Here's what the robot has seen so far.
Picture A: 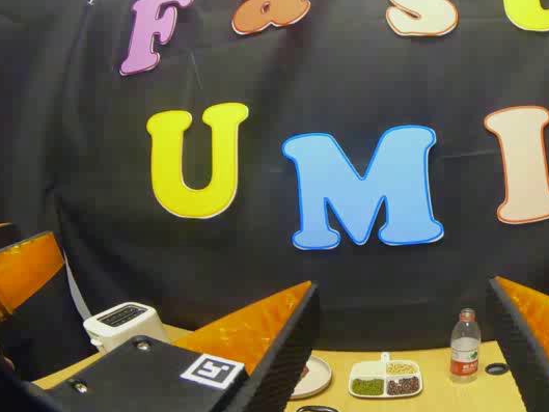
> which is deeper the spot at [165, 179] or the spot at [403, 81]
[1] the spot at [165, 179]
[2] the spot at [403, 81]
[1]
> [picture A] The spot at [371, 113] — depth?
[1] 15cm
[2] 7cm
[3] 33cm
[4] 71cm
[4]
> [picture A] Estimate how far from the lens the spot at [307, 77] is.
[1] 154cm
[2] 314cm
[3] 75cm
[3]
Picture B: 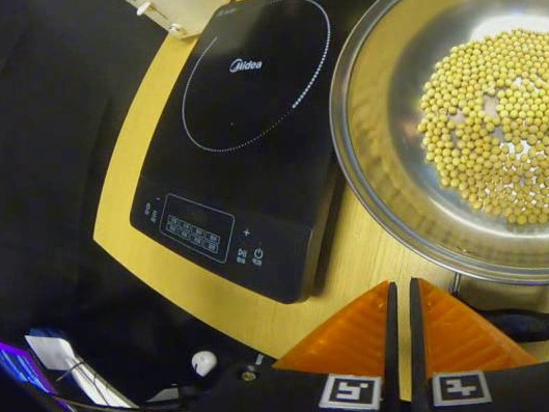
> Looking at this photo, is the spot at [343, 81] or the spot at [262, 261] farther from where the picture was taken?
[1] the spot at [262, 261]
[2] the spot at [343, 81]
[1]
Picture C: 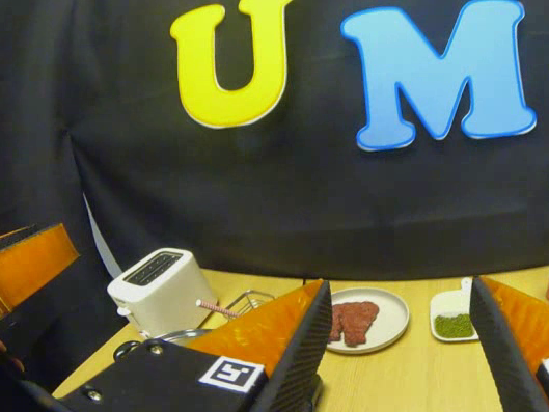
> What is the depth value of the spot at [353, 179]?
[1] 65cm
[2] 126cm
[1]
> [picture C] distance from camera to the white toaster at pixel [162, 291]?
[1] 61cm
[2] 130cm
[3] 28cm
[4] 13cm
[1]
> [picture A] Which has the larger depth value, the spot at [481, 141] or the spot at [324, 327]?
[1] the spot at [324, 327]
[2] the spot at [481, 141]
[1]
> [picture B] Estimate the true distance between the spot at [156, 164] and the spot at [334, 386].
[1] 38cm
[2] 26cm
[1]
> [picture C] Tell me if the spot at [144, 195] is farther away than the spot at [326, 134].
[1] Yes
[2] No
[1]
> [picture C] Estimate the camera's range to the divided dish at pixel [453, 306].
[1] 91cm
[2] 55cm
[2]
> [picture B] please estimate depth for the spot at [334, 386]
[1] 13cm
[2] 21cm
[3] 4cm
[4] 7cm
[4]
